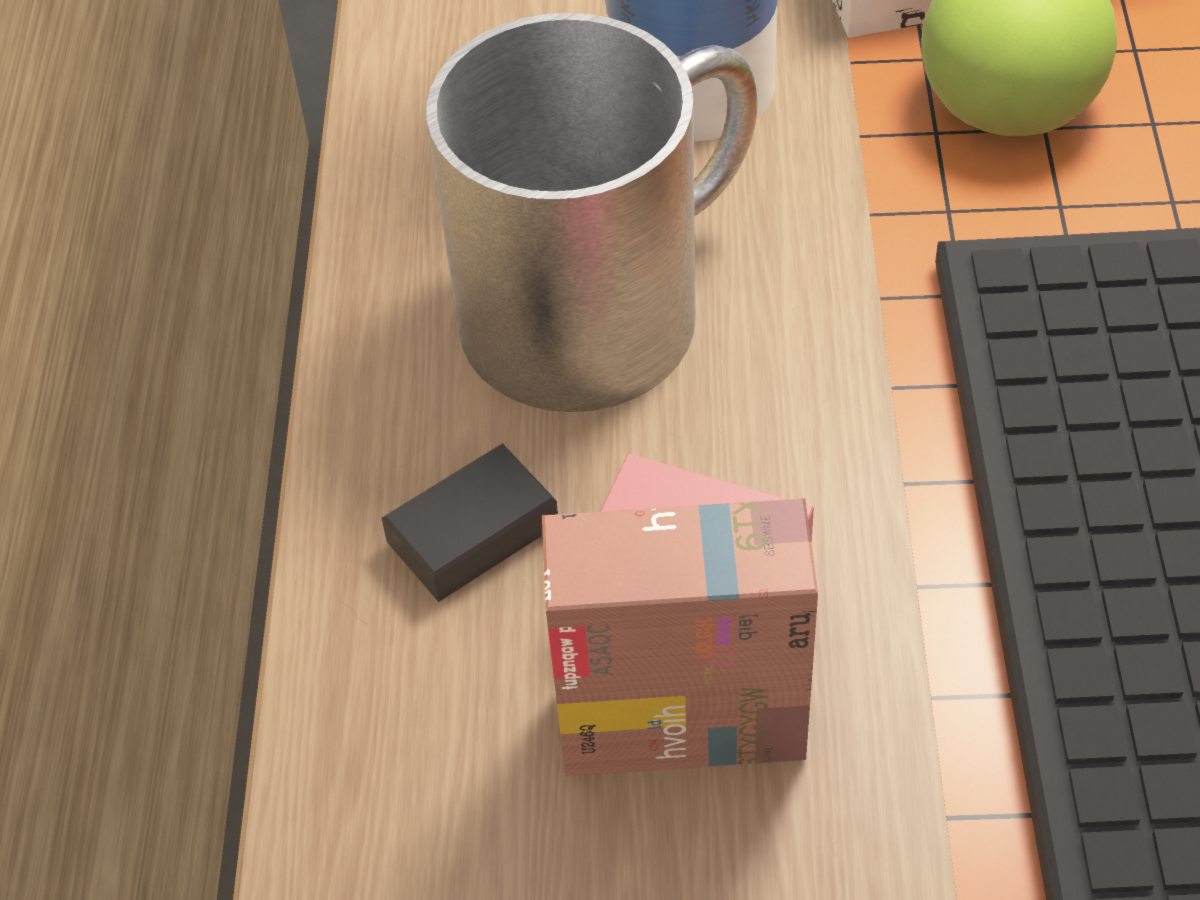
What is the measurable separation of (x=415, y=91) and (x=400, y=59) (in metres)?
0.019

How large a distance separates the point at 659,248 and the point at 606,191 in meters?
0.039

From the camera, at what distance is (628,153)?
2.206 feet

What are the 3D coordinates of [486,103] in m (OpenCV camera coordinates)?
(-0.035, -0.108, 0.649)

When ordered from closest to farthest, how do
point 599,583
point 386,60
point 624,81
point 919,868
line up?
point 599,583 → point 919,868 → point 624,81 → point 386,60

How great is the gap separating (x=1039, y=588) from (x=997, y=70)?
0.619 feet

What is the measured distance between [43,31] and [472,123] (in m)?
0.631

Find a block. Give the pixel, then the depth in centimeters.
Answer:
[469, 521], 62.4 centimeters

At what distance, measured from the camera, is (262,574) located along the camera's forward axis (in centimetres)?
176.1

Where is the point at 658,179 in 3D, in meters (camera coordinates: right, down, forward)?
(0.017, -0.078, 0.600)

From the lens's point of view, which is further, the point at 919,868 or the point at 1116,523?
the point at 1116,523

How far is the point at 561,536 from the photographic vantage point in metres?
0.531

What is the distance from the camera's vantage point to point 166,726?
1.441 meters

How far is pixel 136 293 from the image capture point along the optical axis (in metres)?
1.390

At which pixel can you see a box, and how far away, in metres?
(681, 634), 0.530 metres

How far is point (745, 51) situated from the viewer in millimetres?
712

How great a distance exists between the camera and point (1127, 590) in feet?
1.956

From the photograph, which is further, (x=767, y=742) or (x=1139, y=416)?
(x=1139, y=416)

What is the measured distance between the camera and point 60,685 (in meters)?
1.197
